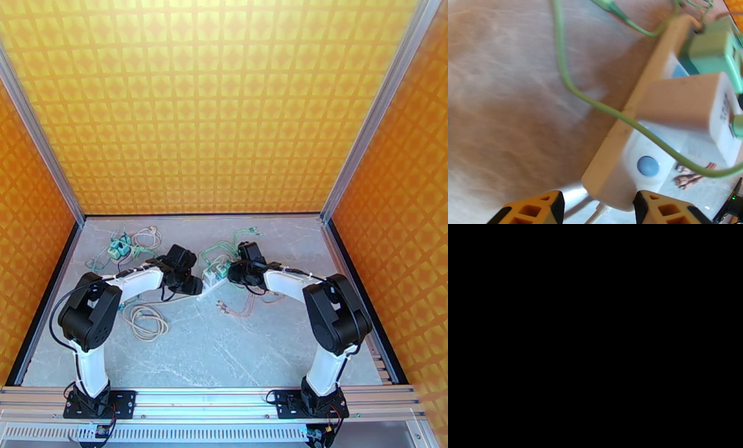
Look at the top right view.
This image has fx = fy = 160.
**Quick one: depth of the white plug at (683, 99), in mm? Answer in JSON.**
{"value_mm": 65}

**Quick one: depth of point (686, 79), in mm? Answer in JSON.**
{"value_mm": 69}

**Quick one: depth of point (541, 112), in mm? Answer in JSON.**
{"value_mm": 98}

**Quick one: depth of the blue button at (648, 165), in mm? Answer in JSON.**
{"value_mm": 94}

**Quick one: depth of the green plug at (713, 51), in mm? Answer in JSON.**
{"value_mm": 70}

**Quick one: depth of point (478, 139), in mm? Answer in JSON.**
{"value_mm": 83}

